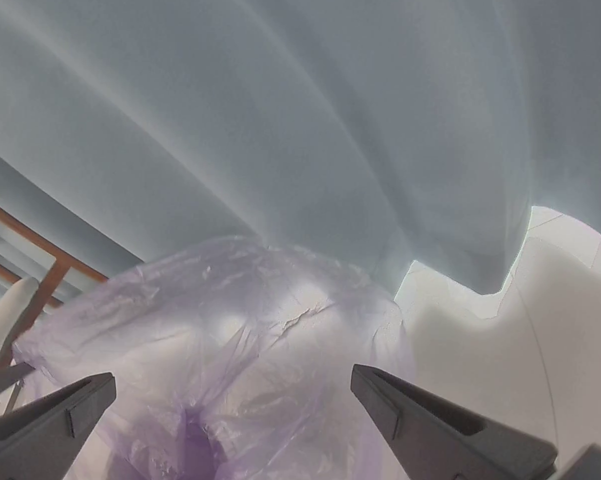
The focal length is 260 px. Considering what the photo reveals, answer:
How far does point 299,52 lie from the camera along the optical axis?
0.591ft

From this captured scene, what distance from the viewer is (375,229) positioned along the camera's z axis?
0.930 ft

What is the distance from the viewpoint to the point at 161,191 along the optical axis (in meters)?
0.29

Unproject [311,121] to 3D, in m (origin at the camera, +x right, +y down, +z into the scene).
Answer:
(0.012, -0.097, 0.206)

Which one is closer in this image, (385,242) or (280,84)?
(280,84)

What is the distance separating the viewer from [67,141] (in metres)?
0.20

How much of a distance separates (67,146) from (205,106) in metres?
0.21

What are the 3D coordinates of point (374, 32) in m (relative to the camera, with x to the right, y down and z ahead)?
(0.052, -0.126, 0.136)

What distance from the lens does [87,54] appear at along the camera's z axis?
0.327ft

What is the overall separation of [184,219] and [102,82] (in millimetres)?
220

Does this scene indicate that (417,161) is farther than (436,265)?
No

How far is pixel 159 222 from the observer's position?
299mm

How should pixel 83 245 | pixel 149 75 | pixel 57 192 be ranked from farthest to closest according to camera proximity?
pixel 83 245
pixel 57 192
pixel 149 75

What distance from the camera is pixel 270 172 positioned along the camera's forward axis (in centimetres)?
19.0

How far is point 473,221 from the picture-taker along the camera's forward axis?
8.84 inches

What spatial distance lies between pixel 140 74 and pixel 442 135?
20.6 centimetres

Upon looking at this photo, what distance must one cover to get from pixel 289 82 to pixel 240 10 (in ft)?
0.22

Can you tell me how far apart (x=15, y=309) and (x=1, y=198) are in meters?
0.18

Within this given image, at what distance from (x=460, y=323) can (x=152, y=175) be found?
444mm

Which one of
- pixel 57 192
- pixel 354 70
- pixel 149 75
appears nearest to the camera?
pixel 149 75

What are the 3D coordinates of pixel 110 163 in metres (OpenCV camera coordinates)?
(-0.216, -0.094, 0.242)

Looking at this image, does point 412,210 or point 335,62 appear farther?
point 412,210

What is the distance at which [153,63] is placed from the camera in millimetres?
125
